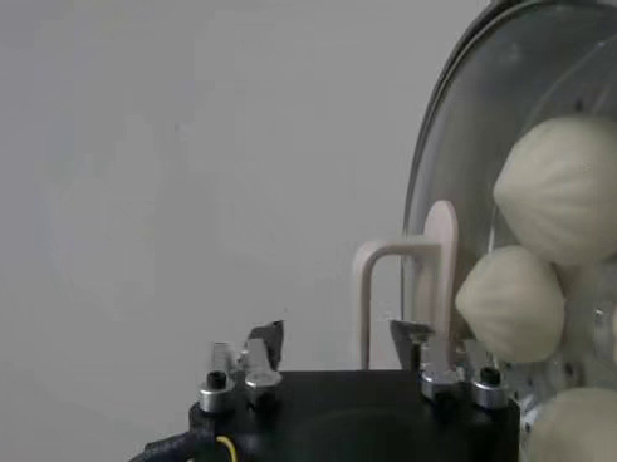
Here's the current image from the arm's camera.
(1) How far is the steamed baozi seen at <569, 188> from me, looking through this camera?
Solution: 19.0 centimeters.
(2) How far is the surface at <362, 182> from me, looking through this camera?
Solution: 51.0 centimeters.
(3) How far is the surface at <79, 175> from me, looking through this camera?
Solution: 50.5 centimeters.
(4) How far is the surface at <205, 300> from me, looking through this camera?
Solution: 51.6 centimeters.
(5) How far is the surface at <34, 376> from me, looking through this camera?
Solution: 52.6 centimeters.
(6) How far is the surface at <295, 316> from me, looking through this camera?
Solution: 52.0 centimeters.
